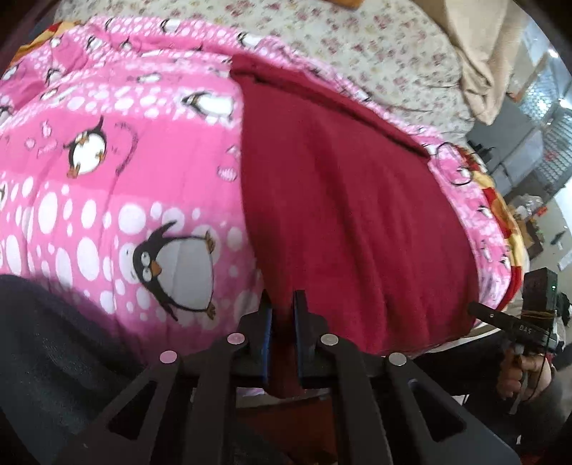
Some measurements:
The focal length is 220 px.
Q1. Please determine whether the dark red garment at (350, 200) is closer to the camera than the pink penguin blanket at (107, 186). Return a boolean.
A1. false

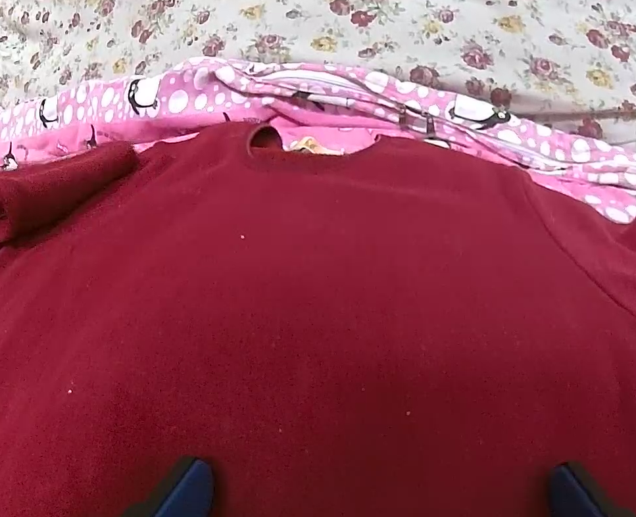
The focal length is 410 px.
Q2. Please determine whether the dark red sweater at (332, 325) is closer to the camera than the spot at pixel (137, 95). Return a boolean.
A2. true

